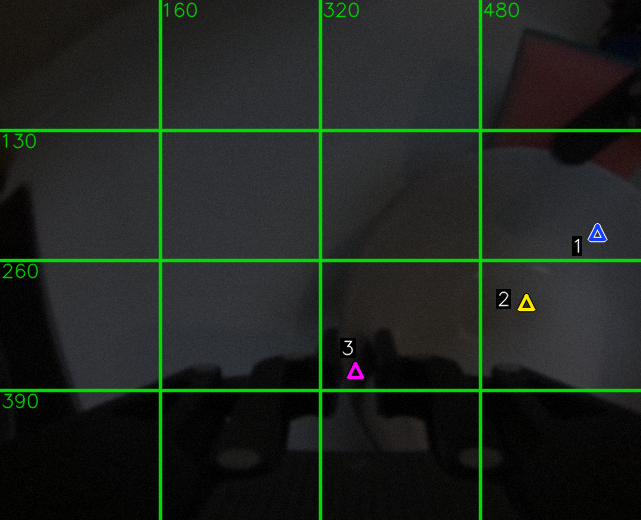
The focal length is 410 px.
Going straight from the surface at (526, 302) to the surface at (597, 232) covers 5 cm.
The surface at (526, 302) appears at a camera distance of 18 cm.
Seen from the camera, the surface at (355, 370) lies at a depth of 14 cm.
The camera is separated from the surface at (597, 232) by 16 cm.
